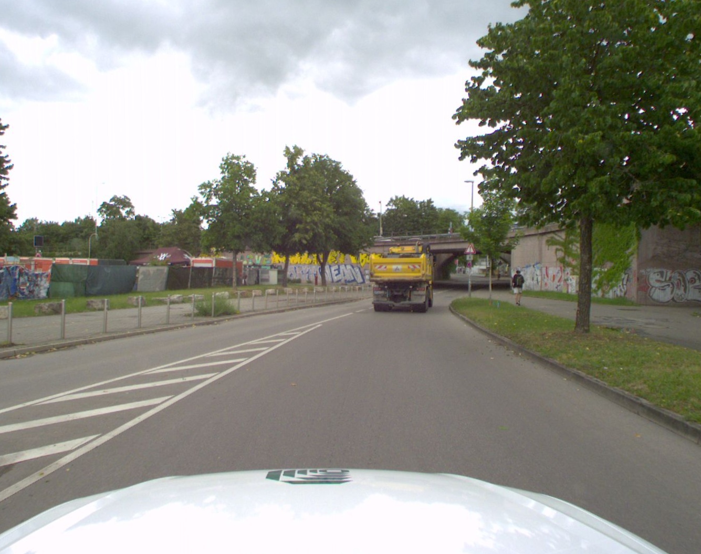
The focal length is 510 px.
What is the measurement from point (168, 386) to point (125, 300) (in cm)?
1996

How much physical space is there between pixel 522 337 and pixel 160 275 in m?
28.5

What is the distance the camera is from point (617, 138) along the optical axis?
368 inches

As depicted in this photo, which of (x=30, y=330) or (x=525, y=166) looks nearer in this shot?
(x=525, y=166)

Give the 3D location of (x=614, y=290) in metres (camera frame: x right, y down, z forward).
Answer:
(16.13, 0.81, 33.62)

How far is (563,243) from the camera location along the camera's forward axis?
138 ft

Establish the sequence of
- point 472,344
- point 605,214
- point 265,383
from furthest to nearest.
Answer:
point 472,344, point 605,214, point 265,383

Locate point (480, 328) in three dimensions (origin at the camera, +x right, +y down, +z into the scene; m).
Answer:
(3.74, 1.52, 15.63)

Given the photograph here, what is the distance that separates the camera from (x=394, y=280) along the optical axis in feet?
76.3

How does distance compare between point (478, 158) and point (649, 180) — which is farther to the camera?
point (478, 158)

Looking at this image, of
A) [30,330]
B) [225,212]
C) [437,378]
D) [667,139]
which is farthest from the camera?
[225,212]

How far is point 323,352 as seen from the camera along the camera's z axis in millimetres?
10770

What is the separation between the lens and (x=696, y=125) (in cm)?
968

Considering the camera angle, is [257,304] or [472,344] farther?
[257,304]

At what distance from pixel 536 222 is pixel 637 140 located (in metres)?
3.35

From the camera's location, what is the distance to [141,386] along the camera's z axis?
6975mm

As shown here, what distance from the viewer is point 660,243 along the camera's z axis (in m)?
29.4

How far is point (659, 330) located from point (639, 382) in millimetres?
9412

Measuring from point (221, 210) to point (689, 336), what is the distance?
2952 cm

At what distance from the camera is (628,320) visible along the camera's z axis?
18.3 metres

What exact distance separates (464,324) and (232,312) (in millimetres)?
8911

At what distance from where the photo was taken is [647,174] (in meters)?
10.7

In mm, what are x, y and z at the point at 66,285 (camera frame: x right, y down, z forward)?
(-15430, 467, 26098)
